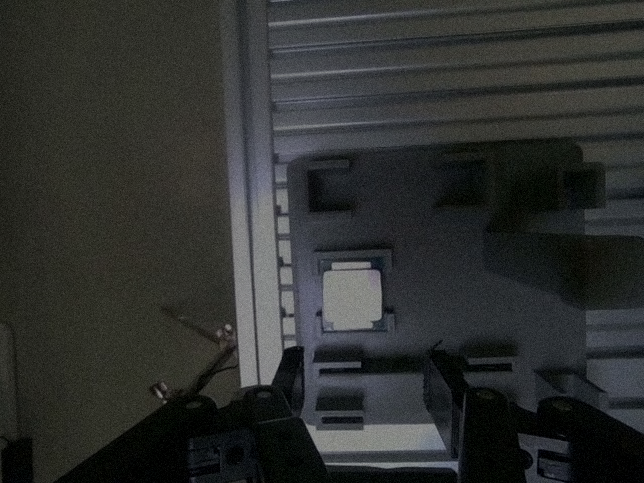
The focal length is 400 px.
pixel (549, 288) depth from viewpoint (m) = 0.181
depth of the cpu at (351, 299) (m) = 0.283
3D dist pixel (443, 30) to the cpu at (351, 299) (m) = 0.208
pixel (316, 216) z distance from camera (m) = 0.260
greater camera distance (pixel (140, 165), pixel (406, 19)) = pixel (140, 165)
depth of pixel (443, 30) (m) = 0.289
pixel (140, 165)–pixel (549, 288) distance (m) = 1.228
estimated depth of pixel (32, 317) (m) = 1.234
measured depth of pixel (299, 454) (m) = 0.076
